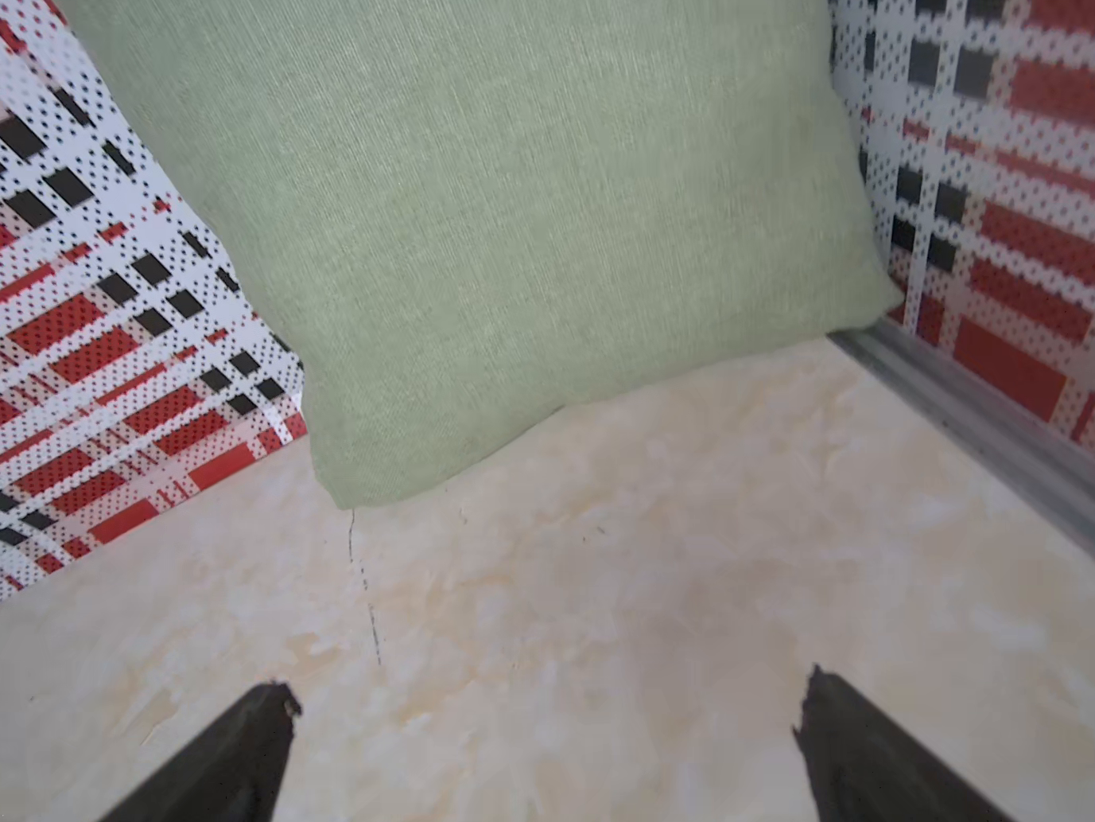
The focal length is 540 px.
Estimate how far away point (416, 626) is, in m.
0.337
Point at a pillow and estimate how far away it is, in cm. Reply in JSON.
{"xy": [510, 161], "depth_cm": 26.9}
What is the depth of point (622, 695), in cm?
27.1
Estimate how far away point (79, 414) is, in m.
0.470
